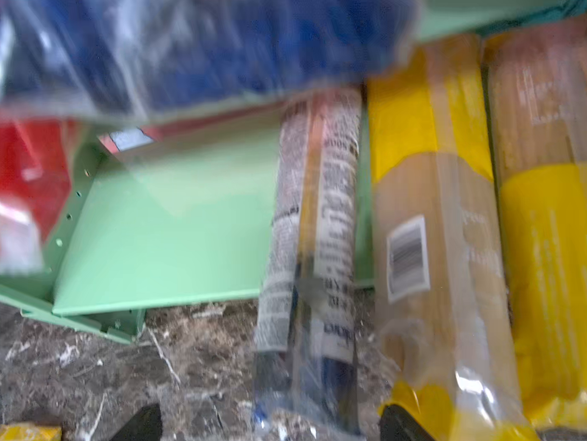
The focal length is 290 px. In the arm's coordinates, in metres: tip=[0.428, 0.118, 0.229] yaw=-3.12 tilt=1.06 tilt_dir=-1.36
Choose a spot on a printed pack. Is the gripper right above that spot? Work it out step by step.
Printed pack: pixel (314, 240)
Where the gripper would land: (336, 437)
Gap right in the picture ≈ 0.016 m, ignoring height (the point only appears left of the landing spot because of the viewpoint)
Gap up in the picture ≈ 0.095 m
Picture right, in the arm's axes = (cos(yaw), sin(yaw)) = (cos(-3.12), sin(-3.12)) = (-1.000, -0.022)
Picture up, in the arm's axes = (-sin(yaw), cos(yaw)) = (0.022, -1.000)
Move = gap right × picture right + gap up × picture up = 0.016 × (-1.000, -0.022) + 0.095 × (0.022, -1.000) = (-0.014, -0.095) m
New position = tip + move = (0.428, 0.118) + (-0.014, -0.095) = (0.414, 0.023) m
Distance to move = √((-0.014)² + (-0.095)²) = 0.096 m
Lined up (within 0.02 m)? 0.096 ≥ 0.02, so no
